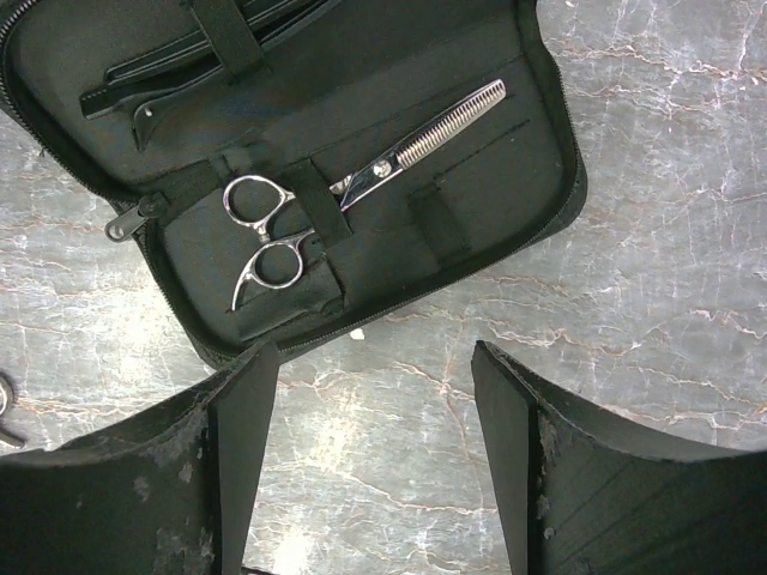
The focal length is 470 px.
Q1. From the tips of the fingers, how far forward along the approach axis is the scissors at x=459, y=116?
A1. In the gripper's forward direction, the gap from the tips to the scissors at x=459, y=116 measures 133 mm.

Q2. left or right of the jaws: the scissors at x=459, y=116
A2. With the gripper as reference, the scissors at x=459, y=116 sits to the right.

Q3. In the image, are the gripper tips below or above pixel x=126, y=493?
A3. In the image, the gripper tips are above pixel x=126, y=493.

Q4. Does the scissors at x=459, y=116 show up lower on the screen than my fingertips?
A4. No.

